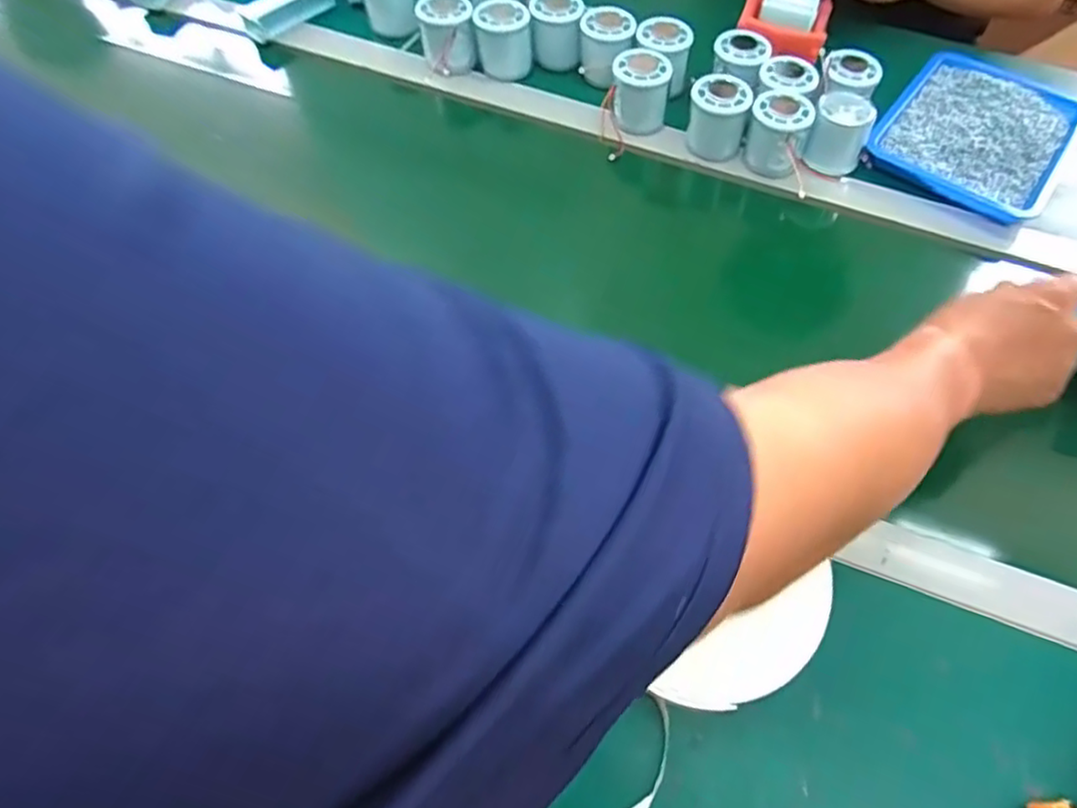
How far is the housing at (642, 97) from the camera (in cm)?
64.8
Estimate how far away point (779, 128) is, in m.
0.603
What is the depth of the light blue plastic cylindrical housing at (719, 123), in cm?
63.9
